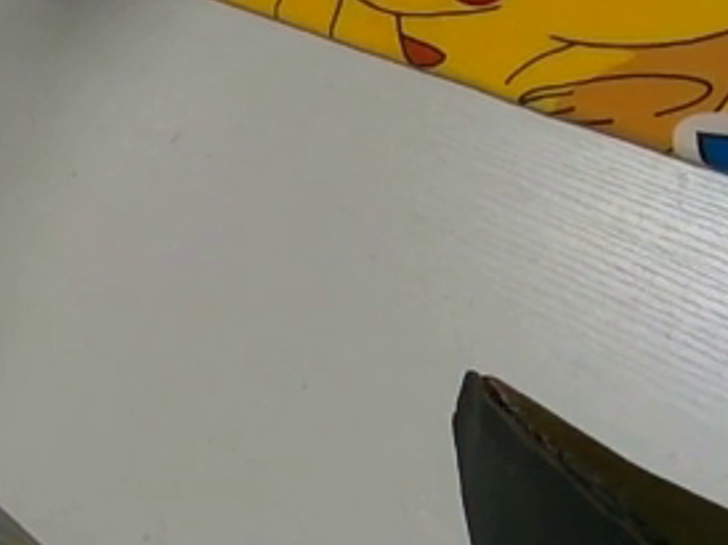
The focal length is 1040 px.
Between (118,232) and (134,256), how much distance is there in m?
0.02

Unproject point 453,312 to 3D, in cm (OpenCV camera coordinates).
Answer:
(3.5, 1.6, 43.6)

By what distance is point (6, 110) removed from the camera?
0.56 m

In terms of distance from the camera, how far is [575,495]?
0.345 ft

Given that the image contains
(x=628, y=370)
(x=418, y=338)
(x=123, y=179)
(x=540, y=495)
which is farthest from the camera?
(x=123, y=179)

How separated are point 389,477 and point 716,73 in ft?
0.66

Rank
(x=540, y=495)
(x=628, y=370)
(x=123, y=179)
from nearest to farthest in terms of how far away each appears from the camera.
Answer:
(x=540, y=495)
(x=628, y=370)
(x=123, y=179)

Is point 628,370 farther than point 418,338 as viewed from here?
No

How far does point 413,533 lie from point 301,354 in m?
0.09

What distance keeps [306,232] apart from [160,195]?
85 millimetres

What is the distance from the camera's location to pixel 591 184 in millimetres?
426

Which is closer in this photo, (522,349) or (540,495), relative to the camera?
(540,495)

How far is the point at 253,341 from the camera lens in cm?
46.8

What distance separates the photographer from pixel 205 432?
467 millimetres

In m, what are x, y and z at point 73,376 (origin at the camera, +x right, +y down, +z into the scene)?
(-0.144, 0.052, 0.503)

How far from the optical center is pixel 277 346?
1.517 ft

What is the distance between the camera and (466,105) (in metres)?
0.45

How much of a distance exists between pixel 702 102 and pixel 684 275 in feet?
0.22

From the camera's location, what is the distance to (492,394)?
0.14m

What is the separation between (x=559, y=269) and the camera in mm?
423

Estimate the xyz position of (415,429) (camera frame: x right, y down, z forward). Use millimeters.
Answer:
(20, 64, 430)

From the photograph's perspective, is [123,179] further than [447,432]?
Yes

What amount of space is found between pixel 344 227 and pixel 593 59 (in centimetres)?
12.4
